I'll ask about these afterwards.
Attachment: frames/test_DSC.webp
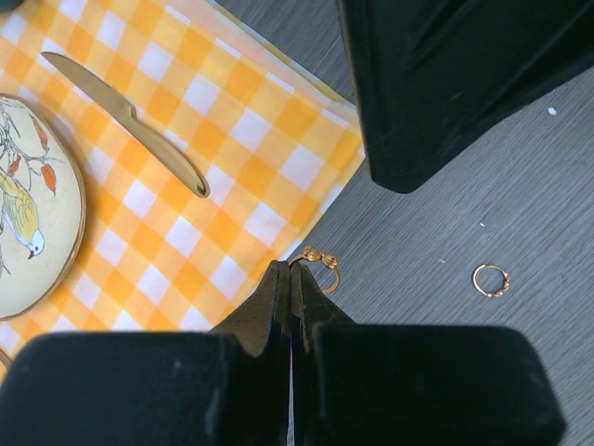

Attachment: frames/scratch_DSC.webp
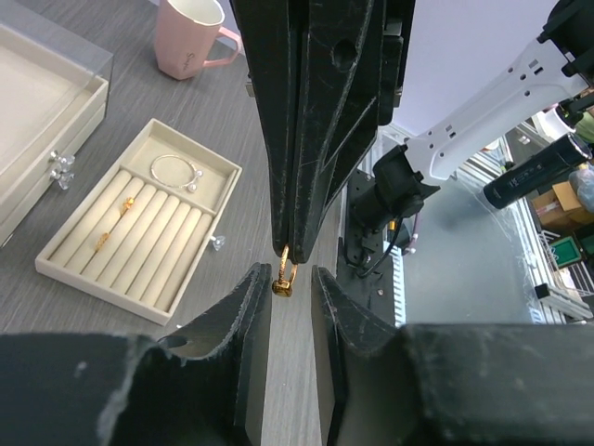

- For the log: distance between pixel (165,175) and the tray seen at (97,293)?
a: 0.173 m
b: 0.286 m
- a
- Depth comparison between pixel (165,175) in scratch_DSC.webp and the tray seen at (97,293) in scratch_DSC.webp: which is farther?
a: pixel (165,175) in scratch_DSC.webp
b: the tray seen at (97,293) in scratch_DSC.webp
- a
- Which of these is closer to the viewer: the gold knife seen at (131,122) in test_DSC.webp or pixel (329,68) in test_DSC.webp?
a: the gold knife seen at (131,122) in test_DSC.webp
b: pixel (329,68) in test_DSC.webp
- b
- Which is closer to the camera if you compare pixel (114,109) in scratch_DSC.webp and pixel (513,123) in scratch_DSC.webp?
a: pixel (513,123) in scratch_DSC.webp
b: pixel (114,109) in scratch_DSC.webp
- a
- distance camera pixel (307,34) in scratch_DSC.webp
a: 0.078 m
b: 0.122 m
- b
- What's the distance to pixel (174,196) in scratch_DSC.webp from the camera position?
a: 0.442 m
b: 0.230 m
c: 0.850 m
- a
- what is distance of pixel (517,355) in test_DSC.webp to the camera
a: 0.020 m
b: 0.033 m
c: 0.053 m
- b
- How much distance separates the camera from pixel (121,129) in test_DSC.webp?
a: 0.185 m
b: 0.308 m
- b
